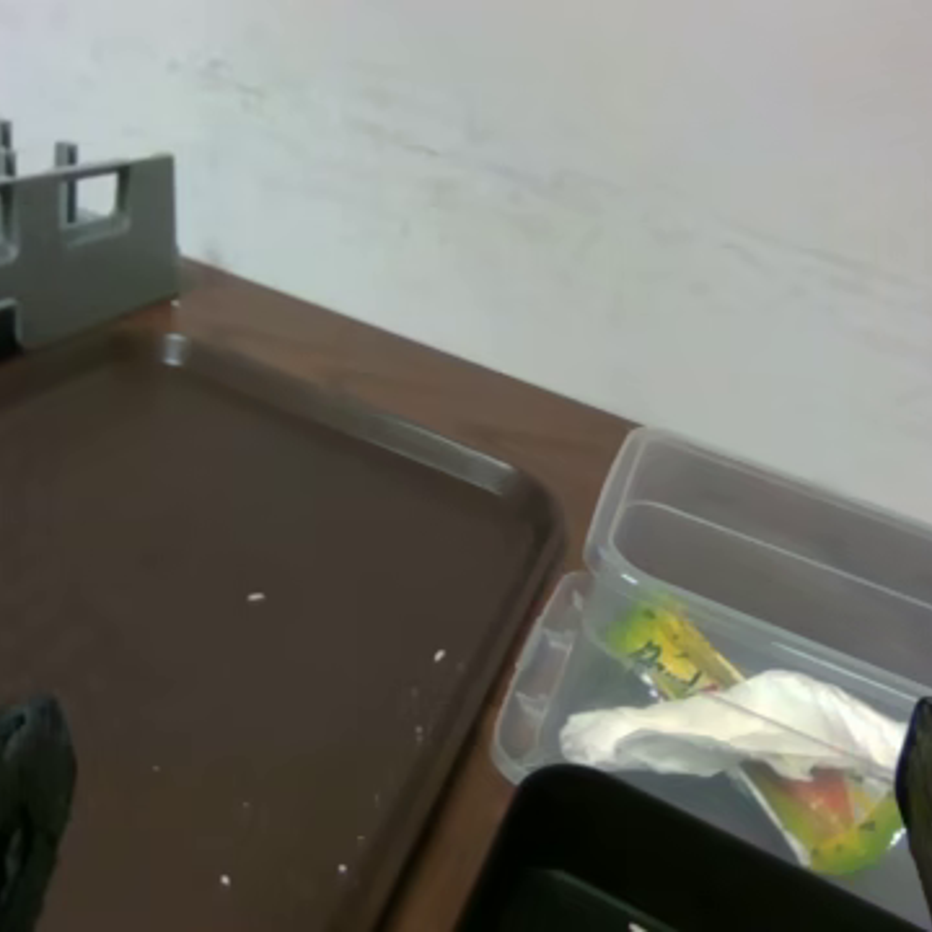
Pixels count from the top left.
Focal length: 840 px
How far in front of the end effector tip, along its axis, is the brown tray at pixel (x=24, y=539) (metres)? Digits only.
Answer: 0.233
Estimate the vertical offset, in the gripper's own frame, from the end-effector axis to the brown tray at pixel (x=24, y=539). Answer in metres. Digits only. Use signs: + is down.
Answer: +0.104
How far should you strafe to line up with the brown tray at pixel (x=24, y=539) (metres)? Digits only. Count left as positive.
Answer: +0.190
